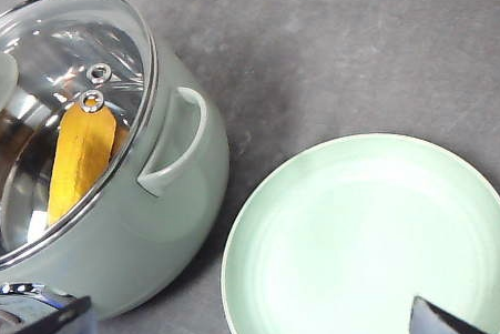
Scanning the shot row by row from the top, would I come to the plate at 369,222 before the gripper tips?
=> yes
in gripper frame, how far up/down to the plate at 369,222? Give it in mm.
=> down: 69 mm
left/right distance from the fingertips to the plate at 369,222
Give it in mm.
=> right: 87 mm
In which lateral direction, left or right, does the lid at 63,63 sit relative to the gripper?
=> left
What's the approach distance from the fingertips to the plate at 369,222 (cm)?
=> 23 cm
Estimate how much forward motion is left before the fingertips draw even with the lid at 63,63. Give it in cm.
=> 34 cm
